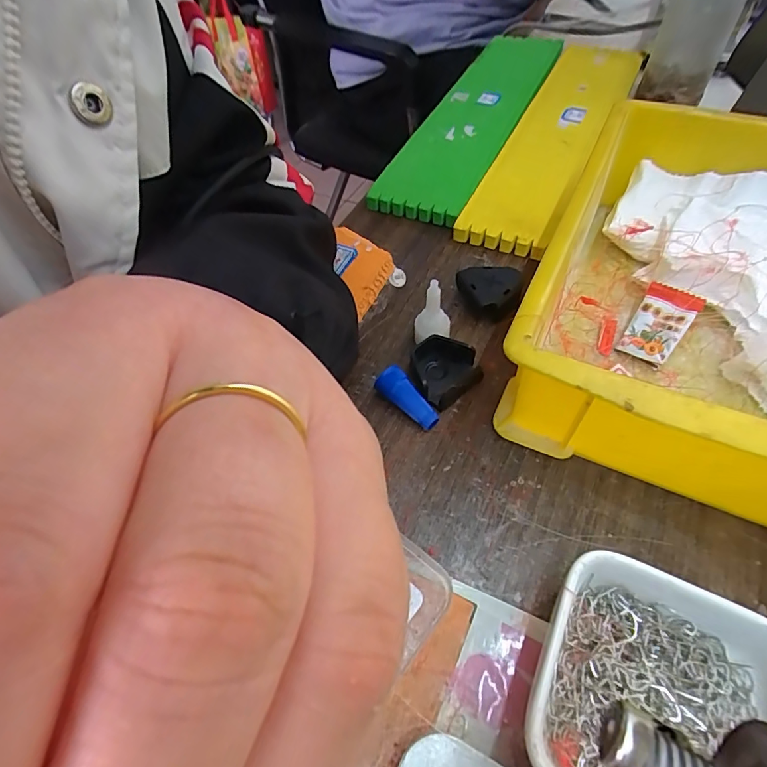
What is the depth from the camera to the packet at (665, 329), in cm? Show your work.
Edge pixels: (679, 290), (641, 360)
Real size across the view: about 4.6 cm
Size in pixels = sqrt((679 - 641)^2 + (360 - 290)^2) = 80 px
Focal length: about 450 px
Depth = focal length * real size / size in pixels = 450 * 4.6 / 80 = 25.9 cm
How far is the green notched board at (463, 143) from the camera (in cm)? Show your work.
Edge pixels: (521, 38), (406, 218)
Real size across the view: about 20.8 cm
Size in pixels = sqrt((521 - 406)^2 + (218 - 38)^2) = 214 px
Depth = focal length * real size / size in pixels = 450 * 20.8 / 214 = 43.7 cm
